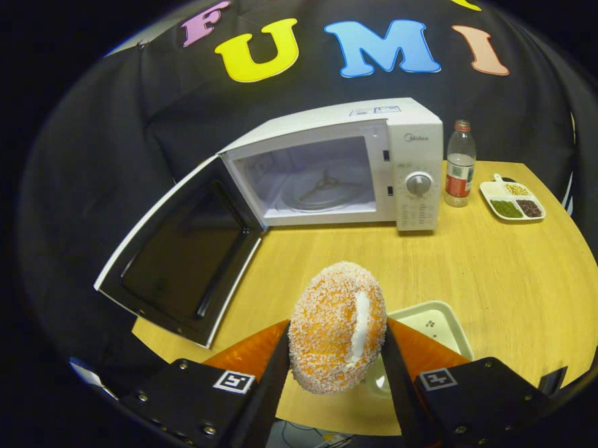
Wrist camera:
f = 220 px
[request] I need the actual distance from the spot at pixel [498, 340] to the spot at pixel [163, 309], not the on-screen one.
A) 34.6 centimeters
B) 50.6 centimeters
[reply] B)
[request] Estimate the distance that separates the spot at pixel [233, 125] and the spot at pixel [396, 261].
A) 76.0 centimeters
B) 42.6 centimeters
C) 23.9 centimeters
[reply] A)
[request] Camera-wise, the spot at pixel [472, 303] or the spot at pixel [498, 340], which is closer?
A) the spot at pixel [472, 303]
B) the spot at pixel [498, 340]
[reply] B)
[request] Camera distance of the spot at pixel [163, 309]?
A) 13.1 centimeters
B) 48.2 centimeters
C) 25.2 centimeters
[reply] C)
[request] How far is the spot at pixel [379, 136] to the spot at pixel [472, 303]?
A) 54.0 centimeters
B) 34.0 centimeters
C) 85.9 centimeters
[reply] B)
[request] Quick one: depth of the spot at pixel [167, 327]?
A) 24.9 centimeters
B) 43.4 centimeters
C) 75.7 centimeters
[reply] A)
